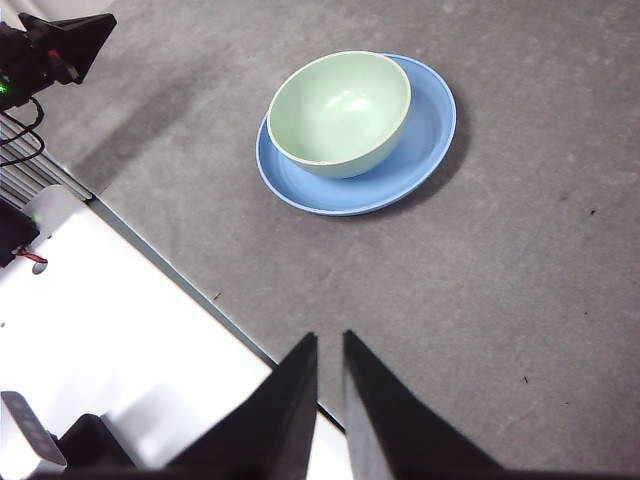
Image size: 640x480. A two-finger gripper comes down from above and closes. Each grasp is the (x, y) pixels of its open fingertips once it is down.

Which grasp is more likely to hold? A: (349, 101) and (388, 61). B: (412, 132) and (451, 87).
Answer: A

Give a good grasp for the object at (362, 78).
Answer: [[358, 149], [360, 199]]

